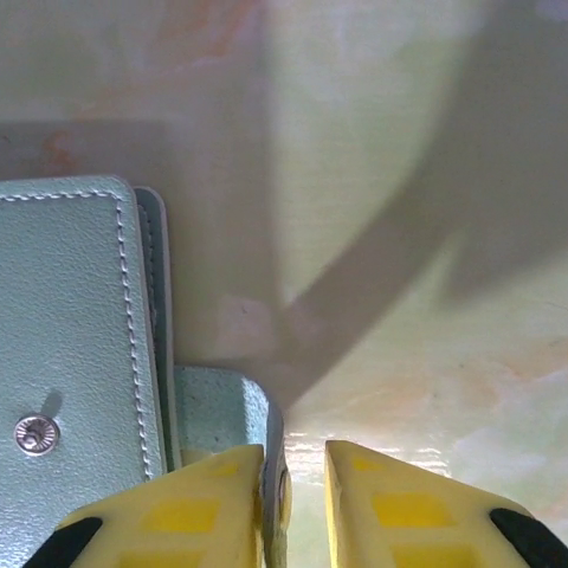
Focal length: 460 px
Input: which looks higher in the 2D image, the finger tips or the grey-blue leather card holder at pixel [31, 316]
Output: The grey-blue leather card holder at pixel [31, 316]
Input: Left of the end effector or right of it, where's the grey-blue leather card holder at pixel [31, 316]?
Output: Left
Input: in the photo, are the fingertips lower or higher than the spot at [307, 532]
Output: Higher
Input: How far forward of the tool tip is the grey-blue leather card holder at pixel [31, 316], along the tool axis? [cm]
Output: Approximately 1.3 cm
